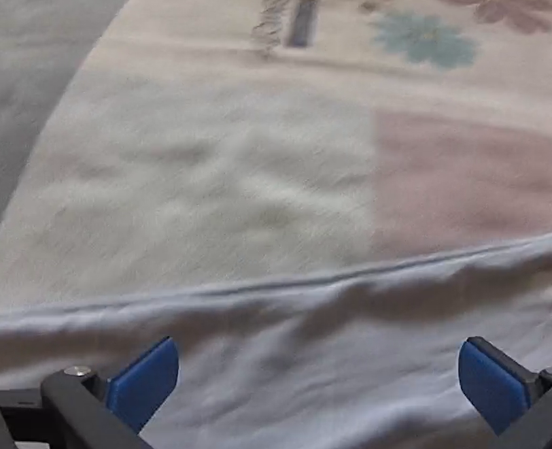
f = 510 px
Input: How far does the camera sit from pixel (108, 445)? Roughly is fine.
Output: Depth: 7 cm.
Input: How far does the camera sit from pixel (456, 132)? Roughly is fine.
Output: Depth: 26 cm.
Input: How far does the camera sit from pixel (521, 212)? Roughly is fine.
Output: Depth: 22 cm.
